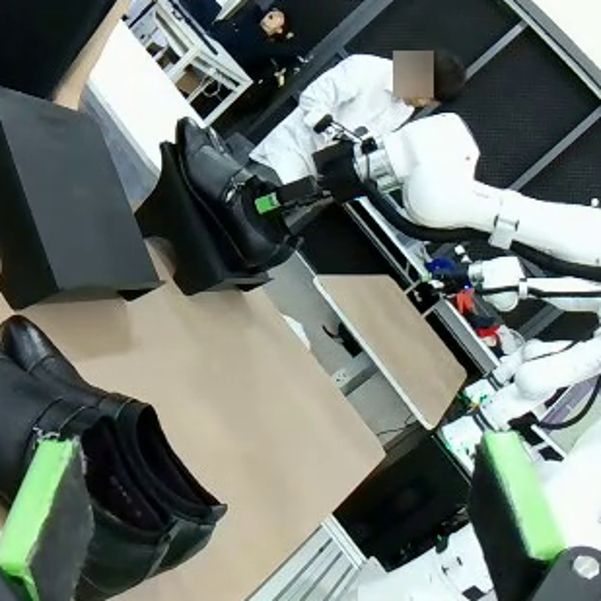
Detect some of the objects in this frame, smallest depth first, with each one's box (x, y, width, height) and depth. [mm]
1. black shoe stand: [136, 142, 132, 154], 1051 mm
2. black leather shoe: [177, 119, 119, 151], 1087 mm

